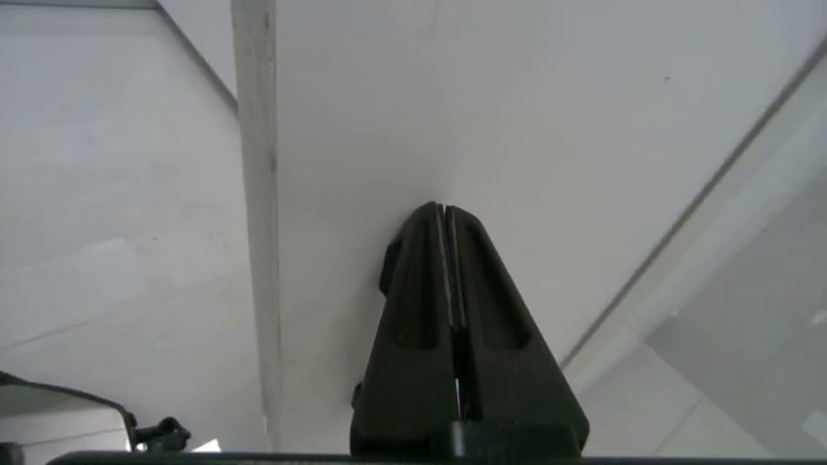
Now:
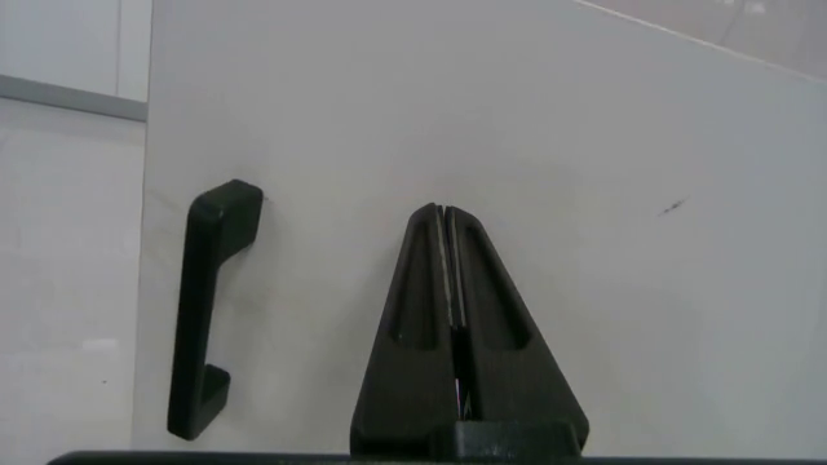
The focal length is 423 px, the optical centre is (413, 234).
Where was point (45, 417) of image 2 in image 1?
[118, 258]
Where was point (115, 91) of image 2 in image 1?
out of view
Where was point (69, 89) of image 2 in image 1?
out of view
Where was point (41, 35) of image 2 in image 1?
out of view
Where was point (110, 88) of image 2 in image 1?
out of view
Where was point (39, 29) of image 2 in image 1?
out of view
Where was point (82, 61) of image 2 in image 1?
out of view
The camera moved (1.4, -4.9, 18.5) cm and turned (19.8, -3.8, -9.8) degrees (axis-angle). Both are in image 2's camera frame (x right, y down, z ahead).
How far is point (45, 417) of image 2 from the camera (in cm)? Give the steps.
In image 1: (118, 258)
Lens distortion: small
Without the rotation = (118, 258) rotated by (-19.8, 3.8, 9.8) degrees = (130, 357)
Disparity in x = 130 − 45 = 85 px
Pixels from centre = 130 − 413 = -283 px
Depth = (focal length × move right − pixels from centre × move ahead) ÷ disparity = (423 × 1.4 − (-283) × 18.5) ÷ 85 = (592.2 − (-5235.5)) ÷ 85 = 5827.7 ÷ 85 = 68.6 cm
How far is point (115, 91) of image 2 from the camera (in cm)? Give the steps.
In image 1: out of view, so can't triangulate
Estimated depth ≈ 147.0 cm
